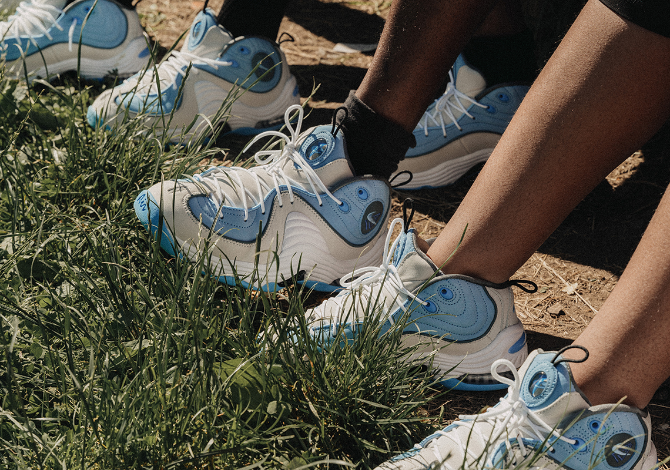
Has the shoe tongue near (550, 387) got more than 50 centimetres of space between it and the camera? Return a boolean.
true
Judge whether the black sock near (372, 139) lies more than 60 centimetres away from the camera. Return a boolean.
true
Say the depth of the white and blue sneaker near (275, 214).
96 centimetres
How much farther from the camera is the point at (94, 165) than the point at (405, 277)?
16 centimetres
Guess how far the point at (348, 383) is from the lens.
79 centimetres
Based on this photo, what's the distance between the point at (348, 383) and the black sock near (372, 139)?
31 centimetres
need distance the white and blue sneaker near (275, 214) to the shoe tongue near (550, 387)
37 centimetres
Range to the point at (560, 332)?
97 centimetres
